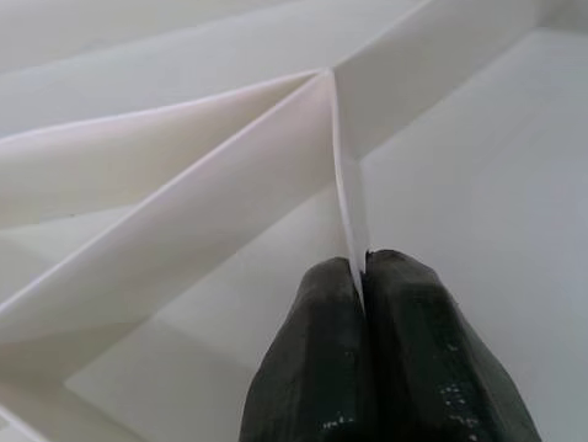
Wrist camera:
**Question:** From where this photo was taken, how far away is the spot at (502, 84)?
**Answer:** About 6 inches.

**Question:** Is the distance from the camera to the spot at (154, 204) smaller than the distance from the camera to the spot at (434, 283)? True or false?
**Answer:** False.

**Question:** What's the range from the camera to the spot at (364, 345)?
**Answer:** About 3 inches.

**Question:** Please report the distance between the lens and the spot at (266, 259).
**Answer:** About 5 inches.

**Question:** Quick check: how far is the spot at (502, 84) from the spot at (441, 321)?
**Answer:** About 4 inches.

